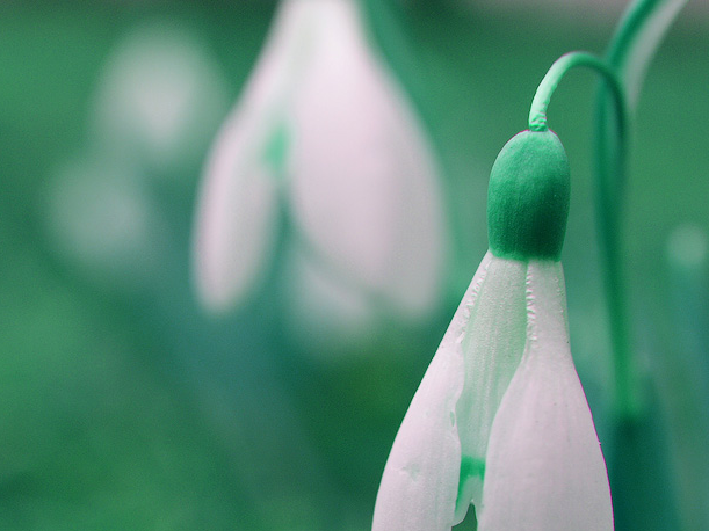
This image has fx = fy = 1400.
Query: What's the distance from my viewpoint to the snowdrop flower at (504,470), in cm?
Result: 6.2 centimeters.
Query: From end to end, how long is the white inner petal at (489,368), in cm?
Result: 1.2 centimeters.
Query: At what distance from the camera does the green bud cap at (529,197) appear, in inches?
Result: 2.5 inches.
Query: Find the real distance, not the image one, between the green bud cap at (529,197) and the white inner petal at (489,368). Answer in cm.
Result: 0.8 centimeters.
